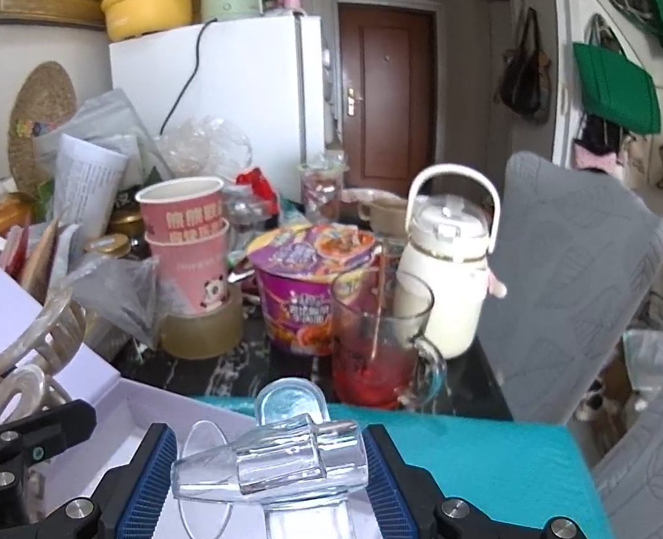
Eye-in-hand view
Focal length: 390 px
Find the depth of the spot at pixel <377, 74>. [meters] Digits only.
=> 3.244
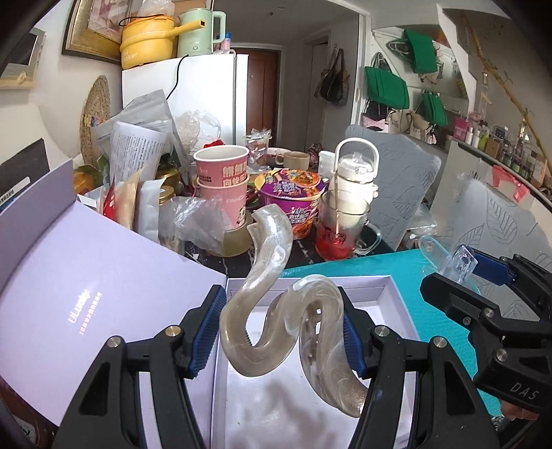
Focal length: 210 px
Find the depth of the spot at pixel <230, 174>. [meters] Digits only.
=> 0.281
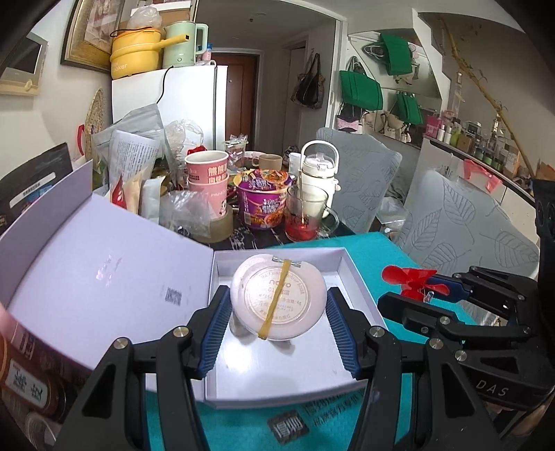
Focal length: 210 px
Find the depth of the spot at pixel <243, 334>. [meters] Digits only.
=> 0.255
